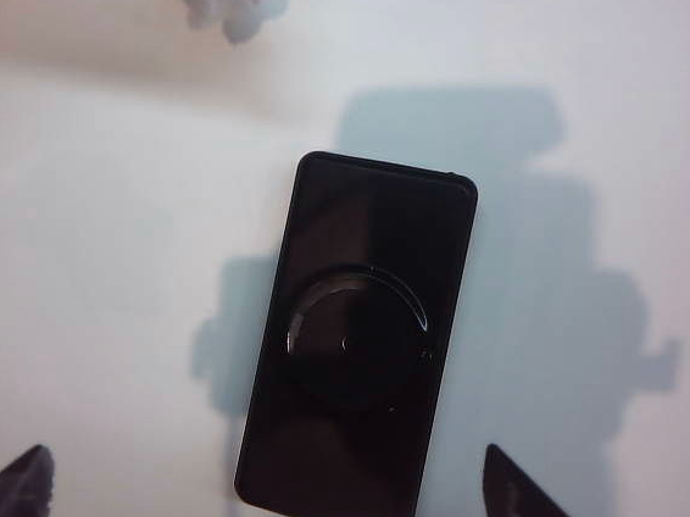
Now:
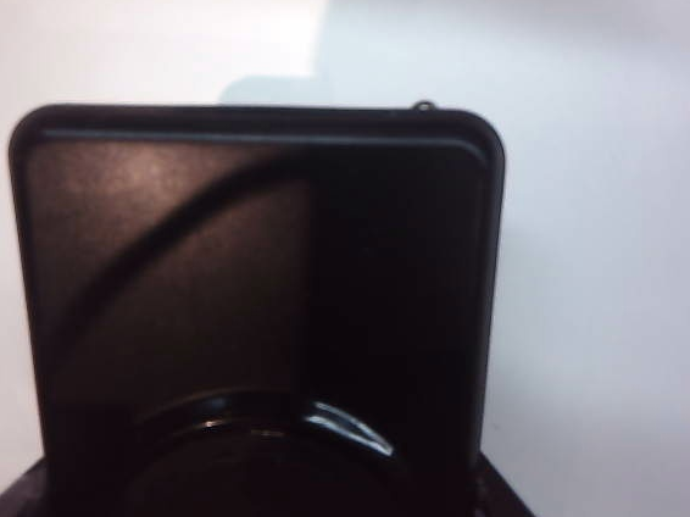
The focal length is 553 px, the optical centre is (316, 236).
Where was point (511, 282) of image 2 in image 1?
[212, 236]
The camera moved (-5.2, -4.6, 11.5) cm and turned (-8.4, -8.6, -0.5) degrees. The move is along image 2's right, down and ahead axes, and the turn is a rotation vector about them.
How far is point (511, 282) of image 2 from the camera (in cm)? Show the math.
In image 1: (212, 236)
Lens distortion: small
Corrected for the turn = (212, 236) rotated by (8.4, 8.6, 0.5) degrees = (296, 154)
Disparity in x = 296 - 511 = -215 px
Pixels from centre = 296 - 316 = -20 px
Depth = (focal length * move right - pixels from centre * move ahead) / disparity = (553 * (-5.2) - (-20) * 11.5) / (-215) = (-2875.6 - (-230)) / (-215) = -2645.6 / (-215) = 12.3 cm
